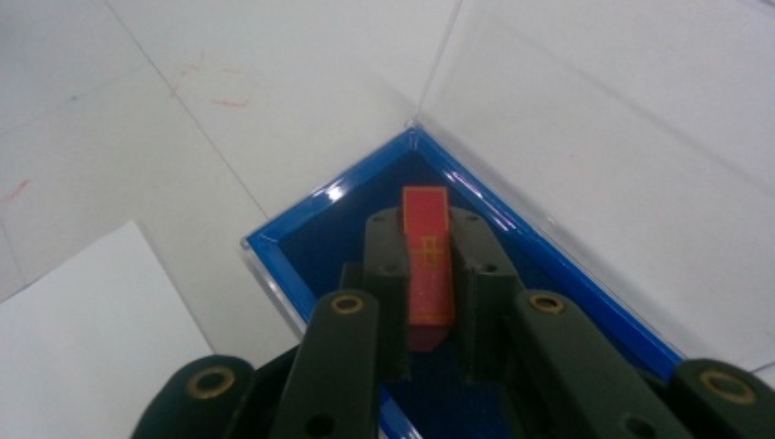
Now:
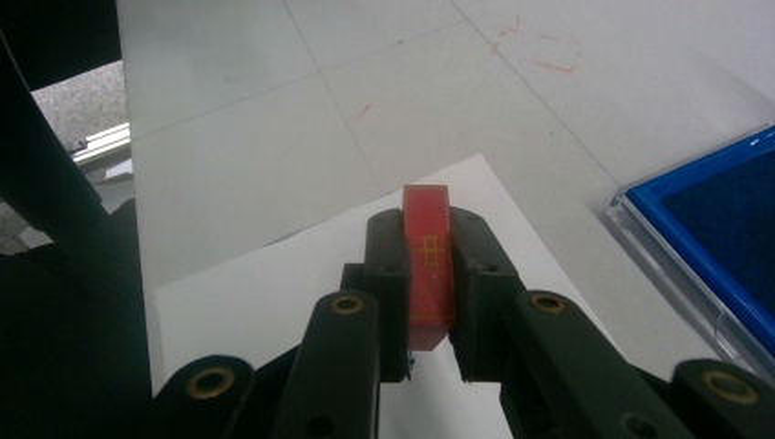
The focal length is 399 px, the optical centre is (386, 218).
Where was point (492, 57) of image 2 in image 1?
[169, 102]
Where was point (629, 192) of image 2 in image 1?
[250, 239]
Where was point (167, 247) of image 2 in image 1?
out of view
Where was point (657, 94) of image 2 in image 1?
[323, 116]
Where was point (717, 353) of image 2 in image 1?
hidden
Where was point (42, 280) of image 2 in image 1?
out of view
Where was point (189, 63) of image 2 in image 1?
out of view
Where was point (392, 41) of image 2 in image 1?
[64, 98]
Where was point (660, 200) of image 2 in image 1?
[279, 241]
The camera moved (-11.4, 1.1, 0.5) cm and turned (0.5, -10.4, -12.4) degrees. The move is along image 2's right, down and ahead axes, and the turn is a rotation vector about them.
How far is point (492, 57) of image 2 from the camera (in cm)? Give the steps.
Same point in image 1: (169, 102)
Lens distortion: small
Corrected for the turn = (169, 102) rotated by (-0.5, 10.4, 12.4) degrees = (282, 81)
Parallax in x = 282 - 492 = -210 px
Pixels from centre = 282 - 386 = -104 px
Depth = (focal length * move right - pixels from centre * move ahead) / parallax = (399 * (-11.4) - (-104) * 0.5) / (-210) = (-4548.6 - (-52)) / (-210) = -4496.6 / (-210) = 21.4 cm
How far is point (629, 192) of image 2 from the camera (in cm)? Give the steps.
Same point in image 1: (250, 239)
Lens distortion: small
Corrected for the turn = (250, 239) rotated by (-0.5, 10.4, 12.4) degrees = (325, 221)
Parallax in x = 325 - 629 = -304 px
Pixels from centre = 325 - 386 = -61 px
Depth = (focal length * move right - pixels from centre * move ahead) / parallax = (399 * (-11.4) - (-61) * 0.5) / (-304) = (-4548.6 - (-30.5)) / (-304) = -4518.1 / (-304) = 14.9 cm
